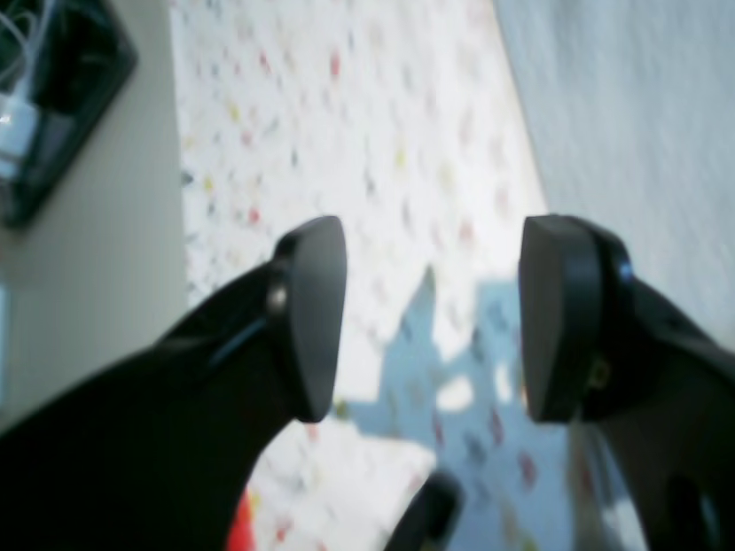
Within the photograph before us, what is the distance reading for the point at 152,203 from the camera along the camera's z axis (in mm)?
446

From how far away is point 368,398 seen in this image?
0.276 metres

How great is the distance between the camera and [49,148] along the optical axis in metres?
0.540

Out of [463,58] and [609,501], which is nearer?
[609,501]

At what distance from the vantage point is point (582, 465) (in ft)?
0.633

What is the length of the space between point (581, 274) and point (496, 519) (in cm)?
17.9

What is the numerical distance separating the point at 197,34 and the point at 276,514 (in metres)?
0.387

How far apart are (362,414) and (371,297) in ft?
0.220

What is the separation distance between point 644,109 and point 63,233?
539 millimetres

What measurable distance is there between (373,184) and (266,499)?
0.209m

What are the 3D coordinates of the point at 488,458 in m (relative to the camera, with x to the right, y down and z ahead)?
(0.058, 0.088, 0.223)

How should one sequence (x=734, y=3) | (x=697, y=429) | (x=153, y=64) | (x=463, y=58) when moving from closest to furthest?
(x=697, y=429)
(x=734, y=3)
(x=463, y=58)
(x=153, y=64)

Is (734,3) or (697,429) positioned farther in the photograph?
(734,3)

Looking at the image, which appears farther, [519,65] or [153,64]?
[153,64]

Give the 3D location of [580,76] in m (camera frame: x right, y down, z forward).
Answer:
(0.102, -0.096, 0.219)

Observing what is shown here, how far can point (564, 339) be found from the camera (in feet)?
0.263

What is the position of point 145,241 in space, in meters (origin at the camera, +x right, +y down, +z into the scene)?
(-0.183, -0.028, 0.443)

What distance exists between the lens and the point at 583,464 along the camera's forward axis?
19.3cm

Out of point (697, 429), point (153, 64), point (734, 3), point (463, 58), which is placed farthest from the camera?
point (153, 64)

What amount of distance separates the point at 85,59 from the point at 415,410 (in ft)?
1.590

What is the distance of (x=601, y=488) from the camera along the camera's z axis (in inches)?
7.33

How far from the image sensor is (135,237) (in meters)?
0.455

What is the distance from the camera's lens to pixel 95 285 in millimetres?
481
